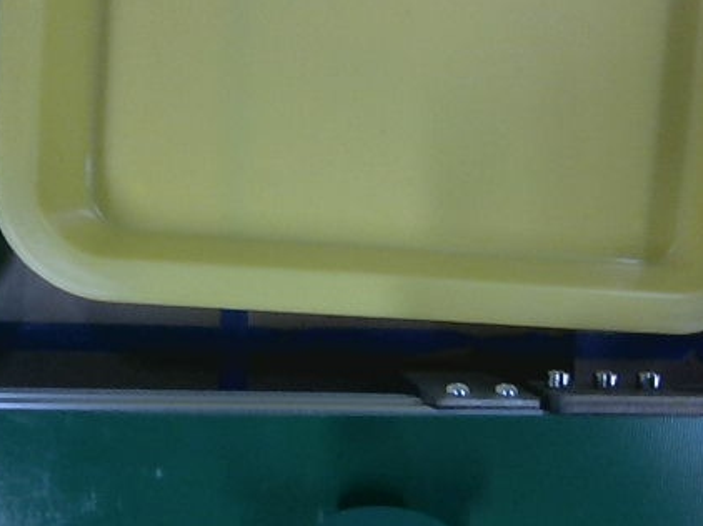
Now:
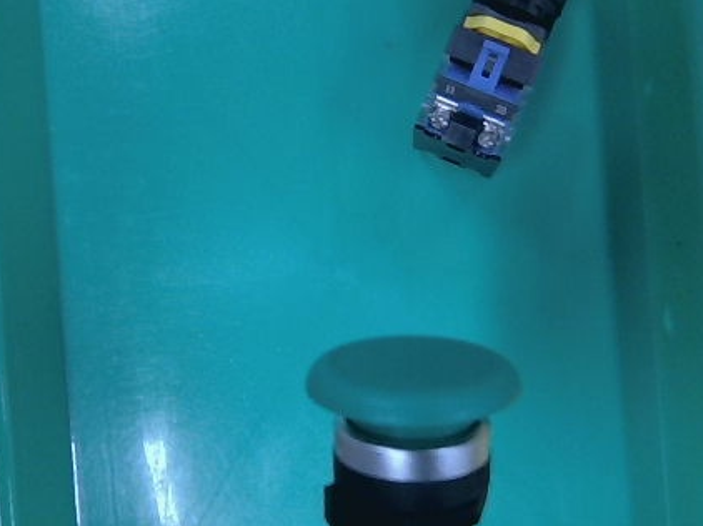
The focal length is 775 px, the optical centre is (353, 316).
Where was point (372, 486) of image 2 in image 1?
moved
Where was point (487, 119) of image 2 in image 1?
out of view
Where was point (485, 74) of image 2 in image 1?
out of view
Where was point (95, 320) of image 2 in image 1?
out of view
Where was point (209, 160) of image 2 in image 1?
out of view
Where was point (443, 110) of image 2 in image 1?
out of view
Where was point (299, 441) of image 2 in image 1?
out of view
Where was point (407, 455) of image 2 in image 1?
moved
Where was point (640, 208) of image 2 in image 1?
out of view
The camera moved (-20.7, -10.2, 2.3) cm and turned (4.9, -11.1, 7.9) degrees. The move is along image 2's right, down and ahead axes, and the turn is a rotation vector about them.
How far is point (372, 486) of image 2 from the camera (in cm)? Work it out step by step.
Same point in image 1: it moved, so can't triangulate
Depth by eye ≈ 13.7 cm
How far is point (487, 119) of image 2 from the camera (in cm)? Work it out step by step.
Same point in image 1: out of view, so can't triangulate
Depth by eye ≈ 23.8 cm
